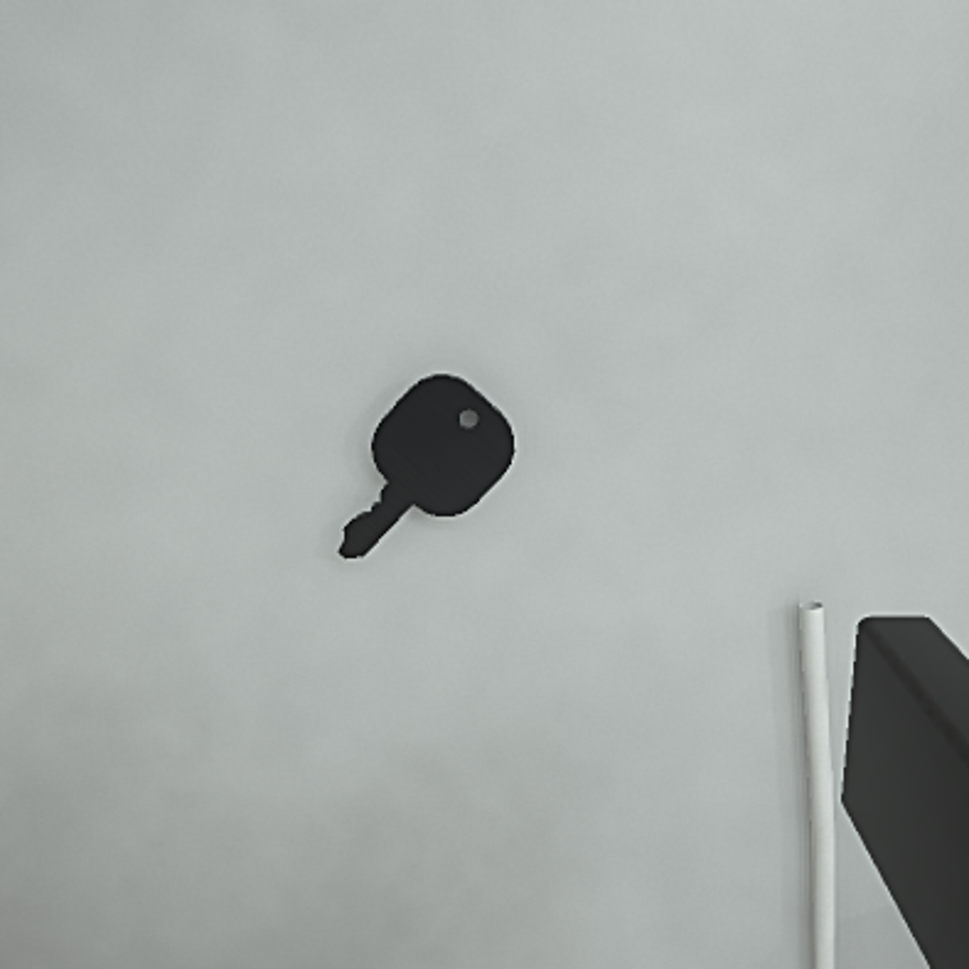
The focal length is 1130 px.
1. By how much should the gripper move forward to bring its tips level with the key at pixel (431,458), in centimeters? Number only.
10.9
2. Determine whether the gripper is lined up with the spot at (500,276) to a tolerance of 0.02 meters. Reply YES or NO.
NO
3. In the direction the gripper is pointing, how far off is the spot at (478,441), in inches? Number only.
4.3
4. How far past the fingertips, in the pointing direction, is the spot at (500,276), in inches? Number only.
4.5
